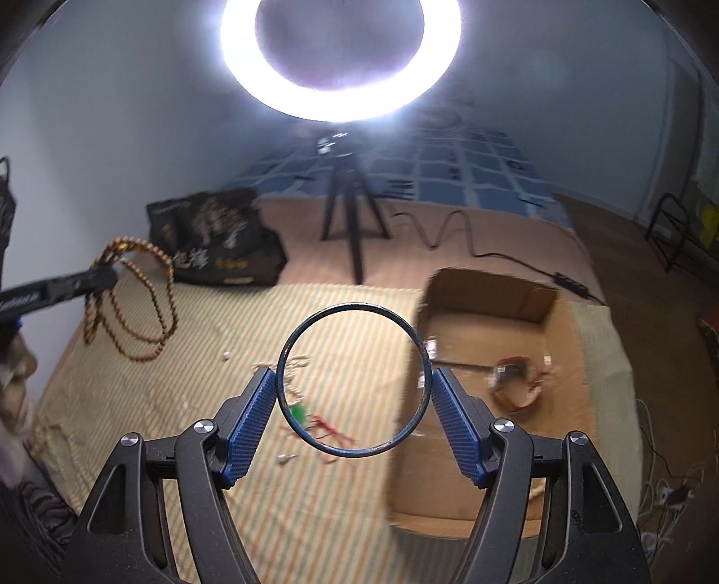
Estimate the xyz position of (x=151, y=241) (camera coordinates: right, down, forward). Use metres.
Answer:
(-0.347, -0.099, 0.374)

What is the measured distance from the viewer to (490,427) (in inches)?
2.81

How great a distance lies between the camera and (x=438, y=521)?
16.7 cm

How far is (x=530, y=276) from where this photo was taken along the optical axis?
1.198 feet

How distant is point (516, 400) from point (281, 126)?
1.235 meters

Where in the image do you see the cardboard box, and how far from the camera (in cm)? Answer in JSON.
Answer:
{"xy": [446, 487], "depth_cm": 19.1}

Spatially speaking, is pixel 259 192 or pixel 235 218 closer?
pixel 235 218

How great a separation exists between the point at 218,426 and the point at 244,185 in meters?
0.811

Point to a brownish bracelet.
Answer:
[517,387]

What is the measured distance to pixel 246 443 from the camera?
0.077 metres

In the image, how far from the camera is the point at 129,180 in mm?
453

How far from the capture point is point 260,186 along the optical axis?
0.701m

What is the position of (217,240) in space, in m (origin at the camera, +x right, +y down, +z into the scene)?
(-0.195, -0.084, 0.357)

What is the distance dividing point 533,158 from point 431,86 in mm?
1451

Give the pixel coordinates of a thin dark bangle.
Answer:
(354,380)

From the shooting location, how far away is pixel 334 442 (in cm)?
23.7

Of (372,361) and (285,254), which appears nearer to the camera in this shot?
(372,361)

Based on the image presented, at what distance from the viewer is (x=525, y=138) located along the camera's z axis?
1115 mm

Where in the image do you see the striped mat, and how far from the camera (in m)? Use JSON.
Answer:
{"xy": [196, 389], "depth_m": 0.282}

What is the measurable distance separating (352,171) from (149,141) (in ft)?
1.905

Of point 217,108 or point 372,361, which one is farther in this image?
point 217,108
